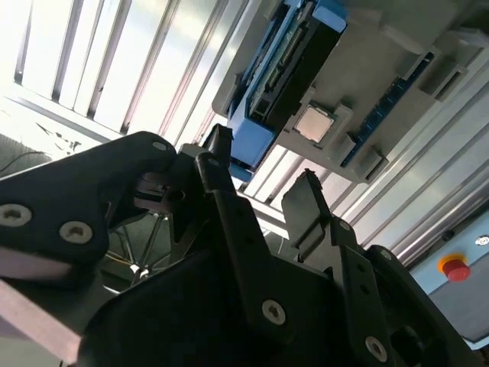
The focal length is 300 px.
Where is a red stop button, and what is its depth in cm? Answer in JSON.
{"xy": [457, 271], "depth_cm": 39.0}
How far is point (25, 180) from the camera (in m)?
0.069
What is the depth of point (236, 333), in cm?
6.3
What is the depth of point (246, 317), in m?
0.061
